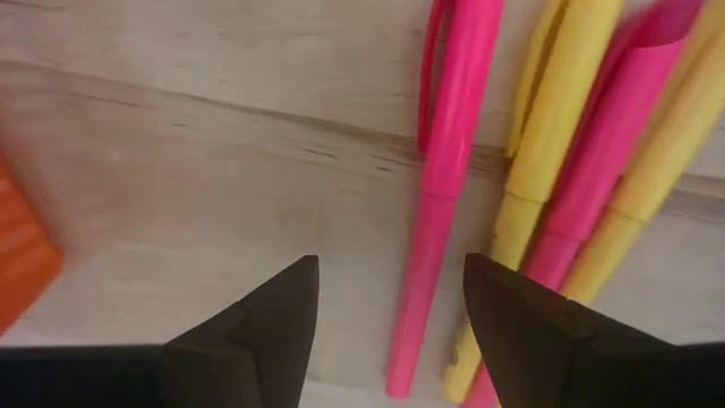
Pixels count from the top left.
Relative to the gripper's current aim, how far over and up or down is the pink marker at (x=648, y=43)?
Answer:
right by 5.5 cm and up by 6.1 cm
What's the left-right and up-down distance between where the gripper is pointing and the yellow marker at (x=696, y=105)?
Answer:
right by 6.9 cm and up by 4.8 cm
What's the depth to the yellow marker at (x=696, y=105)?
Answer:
~8.6 cm
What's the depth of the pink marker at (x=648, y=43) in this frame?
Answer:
~8.3 cm
